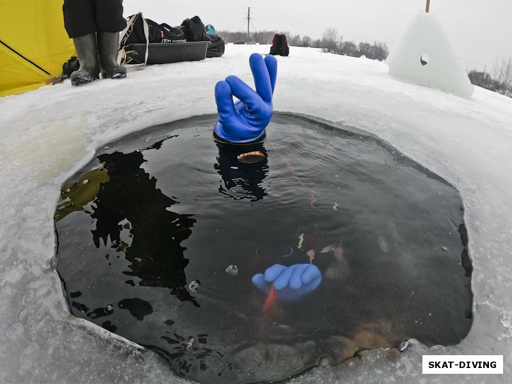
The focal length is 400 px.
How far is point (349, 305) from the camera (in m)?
1.08
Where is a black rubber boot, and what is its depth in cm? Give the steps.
Pixel: (86, 59)
Endpoints: (84, 83), (89, 33)
Apparent span = √((89 - 84)² + (83 - 33)²) = 50 px
Physical span ≈ 29.8 cm
Distance from the camera = focal length × physical span / apparent span = 400 × 29.8 / 50 = 238.4 cm
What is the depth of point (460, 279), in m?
1.14
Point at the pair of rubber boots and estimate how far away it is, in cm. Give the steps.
Pixel: (97, 57)
Endpoints: (81, 84), (111, 32)
Apparent span = √((111 - 81)² + (84 - 32)²) = 60 px
Physical span ≈ 36.3 cm
Distance from the camera = focal length × physical span / apparent span = 400 × 36.3 / 60 = 242.0 cm
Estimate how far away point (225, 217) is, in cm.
127.3
